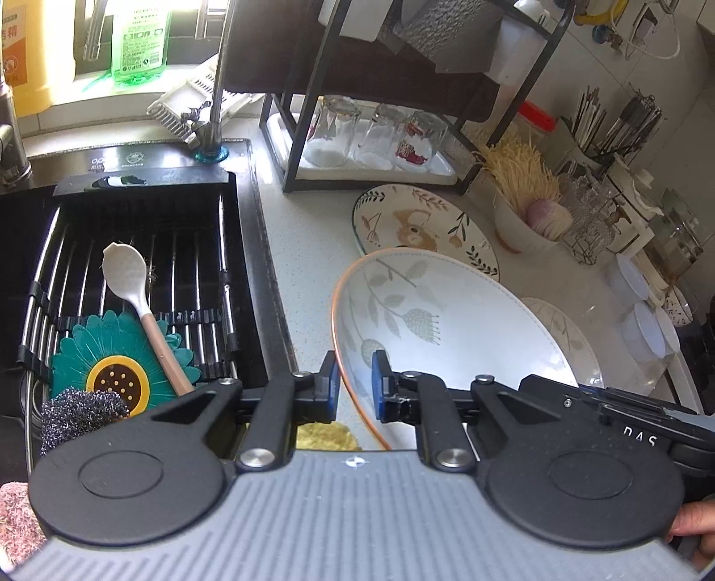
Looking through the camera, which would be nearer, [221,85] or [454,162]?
[221,85]

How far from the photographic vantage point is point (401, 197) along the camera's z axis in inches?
16.07

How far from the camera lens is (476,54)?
1.026ft

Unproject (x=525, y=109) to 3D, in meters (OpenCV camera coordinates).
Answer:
(0.314, -0.320, 0.509)

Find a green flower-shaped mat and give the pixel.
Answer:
(107, 357)

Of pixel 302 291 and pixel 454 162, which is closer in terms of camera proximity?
pixel 302 291

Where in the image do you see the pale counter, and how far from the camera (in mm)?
(304, 250), 330 mm

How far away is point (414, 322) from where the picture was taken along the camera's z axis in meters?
0.219

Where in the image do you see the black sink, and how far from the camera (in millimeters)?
(250,232), 322 millimeters

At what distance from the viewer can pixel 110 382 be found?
0.250m

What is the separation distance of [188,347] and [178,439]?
0.284 meters

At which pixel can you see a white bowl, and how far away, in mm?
(523, 228), 397 mm

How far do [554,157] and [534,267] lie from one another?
314mm

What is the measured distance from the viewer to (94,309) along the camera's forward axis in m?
0.288

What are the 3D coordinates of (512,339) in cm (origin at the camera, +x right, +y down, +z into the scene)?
(11.1, 4.2, 22.0)

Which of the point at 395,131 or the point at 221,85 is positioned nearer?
the point at 221,85

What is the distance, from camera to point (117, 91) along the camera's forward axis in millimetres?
332

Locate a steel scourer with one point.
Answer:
(81, 411)

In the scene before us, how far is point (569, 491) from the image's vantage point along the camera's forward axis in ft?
0.141

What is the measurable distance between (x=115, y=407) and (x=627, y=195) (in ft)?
3.067

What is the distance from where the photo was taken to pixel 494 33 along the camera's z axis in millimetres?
292

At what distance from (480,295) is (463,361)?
50 mm

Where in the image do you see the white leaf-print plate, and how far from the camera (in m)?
(451, 322), 0.227 m
